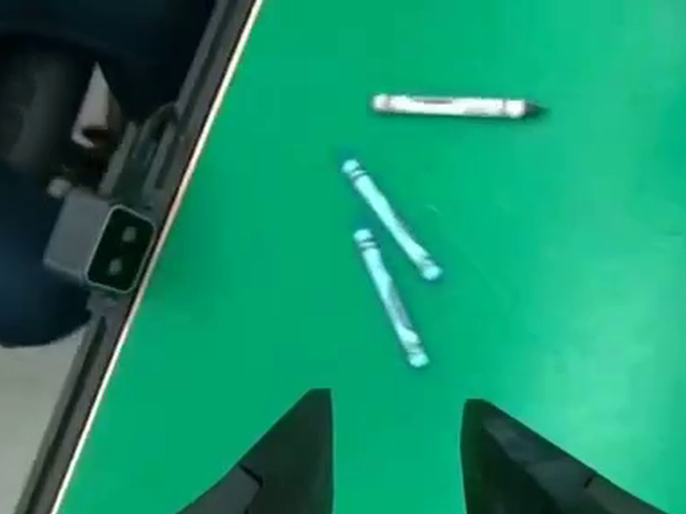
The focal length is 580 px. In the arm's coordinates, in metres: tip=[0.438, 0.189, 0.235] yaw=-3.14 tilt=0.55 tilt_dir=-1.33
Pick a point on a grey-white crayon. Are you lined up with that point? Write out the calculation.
Grey-white crayon: at (455, 108)
Going straight down, the gripper lands at: (420, 429)
Gap right in the picture: about 0.022 m
Gap up in the picture: about 0.168 m
Picture right, in the arm's axes = (cos(yaw), sin(yaw)) = (cos(-3.14), sin(-3.14)) = (-1.000, -0.002)
Picture up, in the arm's axes = (-sin(yaw), cos(yaw)) = (0.002, -1.000)
Move = gap right * picture right + gap up * picture up = 0.022 * (-1.000, -0.002) + 0.168 * (0.002, -1.000) = (-0.022, -0.168) m
Goal = tip + move = (0.438, 0.189) + (-0.022, -0.168) = (0.416, 0.021) m
Length of the move = sqrt((-0.022)^2 + (-0.168)^2) = 0.169 m
Lined up (within 0.02 m)? 0.169 >= 0.02, so no
